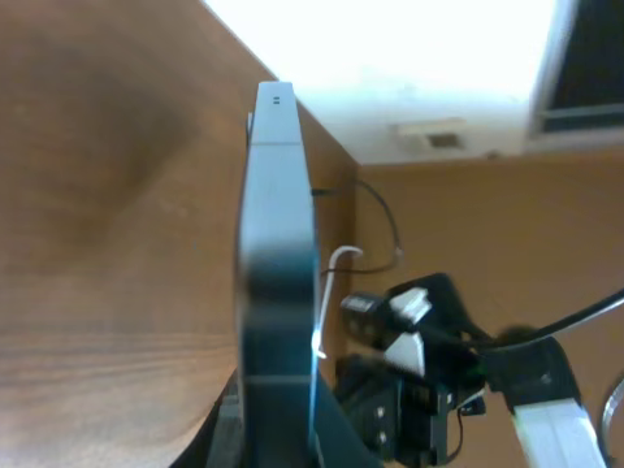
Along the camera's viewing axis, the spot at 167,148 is 17.1 in out.
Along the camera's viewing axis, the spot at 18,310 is 11.5 in out.
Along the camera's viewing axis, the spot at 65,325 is 12.9 in out.
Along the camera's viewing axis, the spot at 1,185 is 11.0 in out.
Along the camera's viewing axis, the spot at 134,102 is 15.4 in out.
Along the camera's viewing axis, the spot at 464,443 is 34.8 in out.
